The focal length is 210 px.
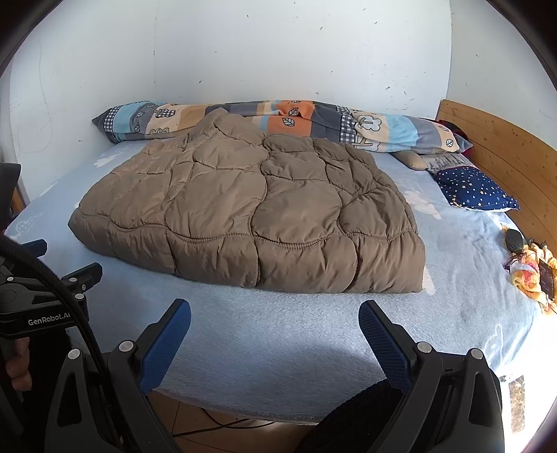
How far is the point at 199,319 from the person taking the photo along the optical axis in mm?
210

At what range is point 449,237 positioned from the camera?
1.148 ft

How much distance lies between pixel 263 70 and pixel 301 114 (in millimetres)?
562

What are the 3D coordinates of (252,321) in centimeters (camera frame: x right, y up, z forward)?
(-2.4, -8.8, 21.4)

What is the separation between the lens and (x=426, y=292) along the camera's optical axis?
242mm

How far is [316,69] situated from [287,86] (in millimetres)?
208

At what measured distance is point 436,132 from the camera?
1.975 feet

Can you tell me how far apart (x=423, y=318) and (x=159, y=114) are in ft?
3.625

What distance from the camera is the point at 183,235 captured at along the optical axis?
208mm

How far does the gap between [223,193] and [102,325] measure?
0.222m

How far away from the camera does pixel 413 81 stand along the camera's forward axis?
83.4 cm

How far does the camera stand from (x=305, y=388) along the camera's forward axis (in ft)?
0.529

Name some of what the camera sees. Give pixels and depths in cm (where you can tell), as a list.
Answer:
- wooden headboard (504, 149)
- navy star-print pillow (477, 190)
- rolled patterned blanket (278, 122): 74.8 cm

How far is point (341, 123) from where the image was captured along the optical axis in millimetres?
721

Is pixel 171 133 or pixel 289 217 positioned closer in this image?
pixel 289 217

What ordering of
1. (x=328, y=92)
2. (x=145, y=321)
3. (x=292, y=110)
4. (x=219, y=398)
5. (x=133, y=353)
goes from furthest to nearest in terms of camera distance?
(x=328, y=92)
(x=292, y=110)
(x=145, y=321)
(x=219, y=398)
(x=133, y=353)

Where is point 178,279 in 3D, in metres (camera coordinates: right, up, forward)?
(-0.122, -0.050, 0.246)

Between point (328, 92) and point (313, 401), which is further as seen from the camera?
point (328, 92)
